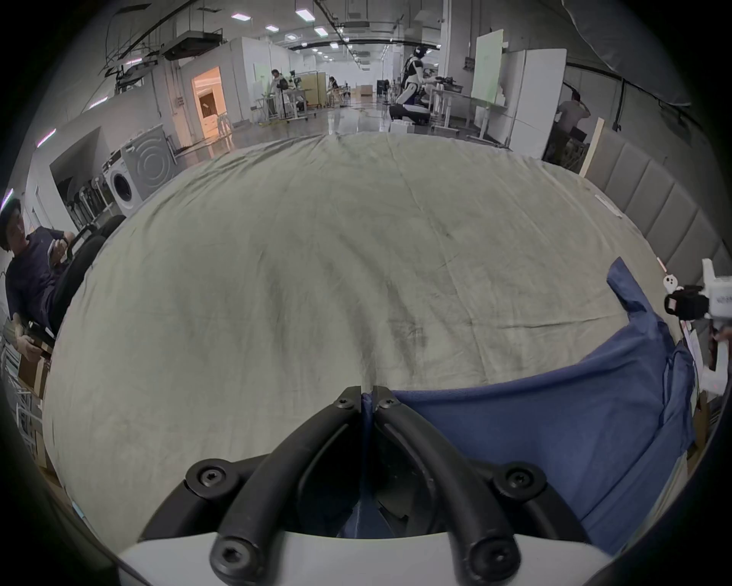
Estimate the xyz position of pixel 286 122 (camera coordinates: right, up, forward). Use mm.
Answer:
(-1744, 3762, 3595)

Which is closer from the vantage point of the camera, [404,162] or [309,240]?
[309,240]

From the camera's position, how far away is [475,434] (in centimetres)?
11.3

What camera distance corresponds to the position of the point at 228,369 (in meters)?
0.154

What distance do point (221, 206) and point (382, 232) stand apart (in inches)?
12.24

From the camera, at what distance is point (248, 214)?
0.296 metres

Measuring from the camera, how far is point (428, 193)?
0.326 meters

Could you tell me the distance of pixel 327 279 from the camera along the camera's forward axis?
212 mm

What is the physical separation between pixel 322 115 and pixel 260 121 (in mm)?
1877

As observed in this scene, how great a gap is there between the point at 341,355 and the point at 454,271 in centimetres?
14.5

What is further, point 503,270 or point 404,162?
point 404,162

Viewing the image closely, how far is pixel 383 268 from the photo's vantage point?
0.220 metres

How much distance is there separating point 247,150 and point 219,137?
5.693 m

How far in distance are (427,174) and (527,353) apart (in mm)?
366

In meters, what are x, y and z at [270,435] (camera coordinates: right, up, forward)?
(-0.069, -0.102, 0.125)

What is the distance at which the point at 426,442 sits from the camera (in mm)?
61

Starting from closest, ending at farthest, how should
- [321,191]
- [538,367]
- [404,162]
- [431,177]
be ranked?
[538,367], [321,191], [431,177], [404,162]

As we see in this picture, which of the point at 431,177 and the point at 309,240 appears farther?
the point at 431,177

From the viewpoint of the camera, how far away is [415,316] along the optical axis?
186 mm

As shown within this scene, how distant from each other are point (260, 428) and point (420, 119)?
420.3cm

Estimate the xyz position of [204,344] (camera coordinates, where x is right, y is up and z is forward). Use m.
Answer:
(-0.155, -0.048, 0.166)

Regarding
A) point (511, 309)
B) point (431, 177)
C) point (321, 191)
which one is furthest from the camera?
point (431, 177)

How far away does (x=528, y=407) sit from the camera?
4.78 inches
